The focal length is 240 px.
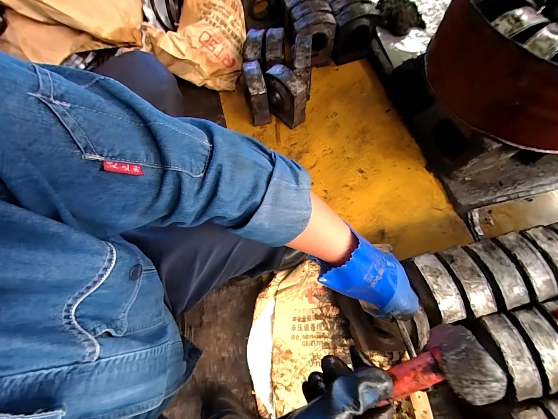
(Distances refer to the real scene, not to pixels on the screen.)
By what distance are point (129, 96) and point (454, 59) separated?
0.747m

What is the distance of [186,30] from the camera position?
3.488 feet

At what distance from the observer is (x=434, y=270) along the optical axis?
563 mm

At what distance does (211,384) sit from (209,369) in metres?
0.037

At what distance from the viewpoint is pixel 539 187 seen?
763 millimetres

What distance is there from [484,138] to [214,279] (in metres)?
0.754

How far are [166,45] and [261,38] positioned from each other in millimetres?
397

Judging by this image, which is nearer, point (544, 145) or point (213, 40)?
point (544, 145)

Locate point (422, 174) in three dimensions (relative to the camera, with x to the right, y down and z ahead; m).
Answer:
(0.494, -0.121, 0.836)

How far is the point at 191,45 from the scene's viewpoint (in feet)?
3.456

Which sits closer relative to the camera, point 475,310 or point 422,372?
point 422,372

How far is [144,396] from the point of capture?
243 millimetres

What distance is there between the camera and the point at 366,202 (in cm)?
83.4

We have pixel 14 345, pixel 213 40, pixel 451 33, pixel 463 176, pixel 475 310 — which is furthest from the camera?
pixel 213 40

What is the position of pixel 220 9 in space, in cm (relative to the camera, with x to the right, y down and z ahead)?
(-26.7, -91.5, 110.7)

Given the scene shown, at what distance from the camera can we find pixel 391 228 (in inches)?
31.04

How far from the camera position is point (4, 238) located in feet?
0.480

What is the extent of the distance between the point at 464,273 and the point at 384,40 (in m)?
0.984

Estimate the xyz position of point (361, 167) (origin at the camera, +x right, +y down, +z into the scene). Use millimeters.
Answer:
(298, -151, 871)

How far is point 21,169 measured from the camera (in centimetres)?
13.5

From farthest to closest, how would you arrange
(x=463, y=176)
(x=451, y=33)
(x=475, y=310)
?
(x=463, y=176) → (x=451, y=33) → (x=475, y=310)

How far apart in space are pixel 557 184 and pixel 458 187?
305 mm
